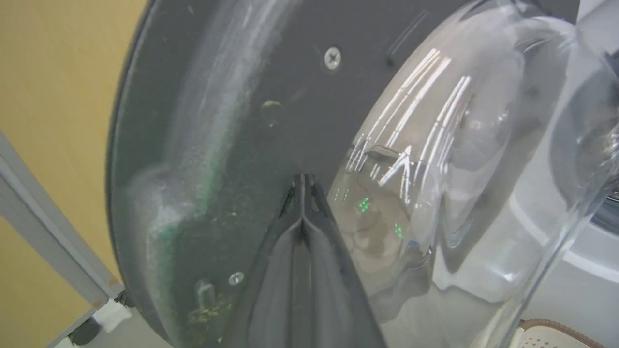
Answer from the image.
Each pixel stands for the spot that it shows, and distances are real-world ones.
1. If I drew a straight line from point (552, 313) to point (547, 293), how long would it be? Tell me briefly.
35 millimeters
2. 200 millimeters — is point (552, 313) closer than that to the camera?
No.
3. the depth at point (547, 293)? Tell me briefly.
427 millimeters from the camera.
